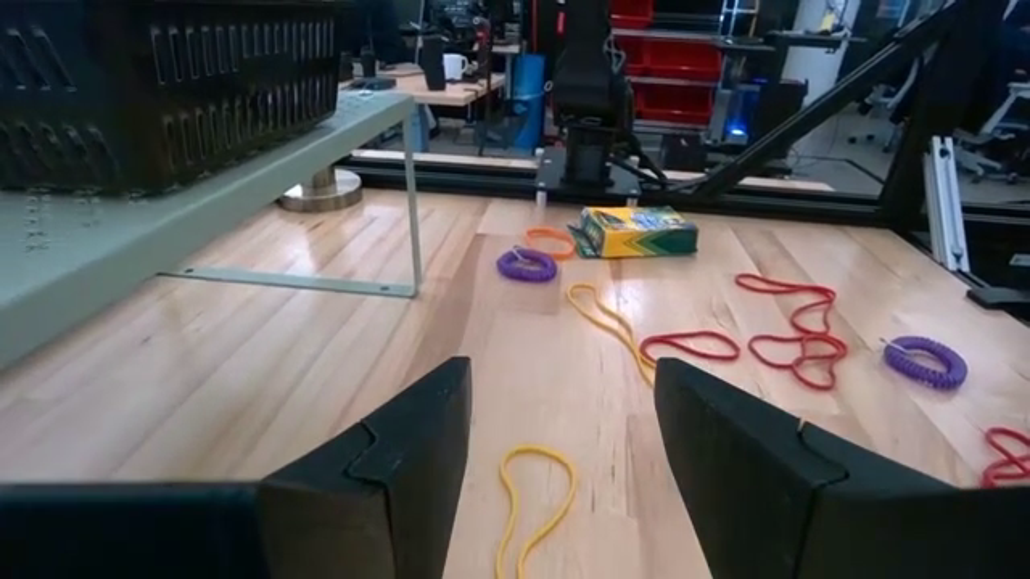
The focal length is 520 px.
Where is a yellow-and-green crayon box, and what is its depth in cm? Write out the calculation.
Position in the image: (631, 232)
Edges: (583, 232), (697, 232)
Span in pixels = 697 - 583 = 114 px
Real span ≈ 10.9 cm
Distance from the camera = focal length × real span / span in pixels = 520 × 10.9 / 114 = 49.7 cm
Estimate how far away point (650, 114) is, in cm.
367.7
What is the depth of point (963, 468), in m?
0.277
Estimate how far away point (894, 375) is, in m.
0.351
